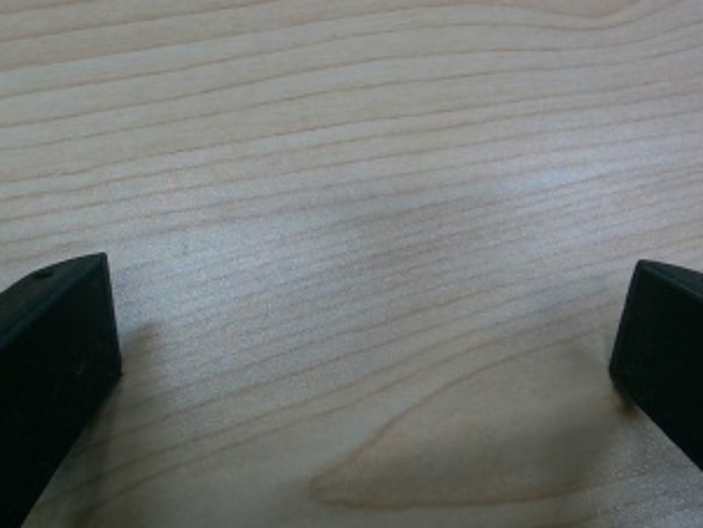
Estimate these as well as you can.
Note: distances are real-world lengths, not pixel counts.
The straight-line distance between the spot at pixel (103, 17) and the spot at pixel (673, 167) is 15.0 cm.
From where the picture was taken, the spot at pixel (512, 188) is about 12.0 cm away.
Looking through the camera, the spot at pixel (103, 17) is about 13.2 cm away.
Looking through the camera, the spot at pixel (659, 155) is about 12.6 cm away.
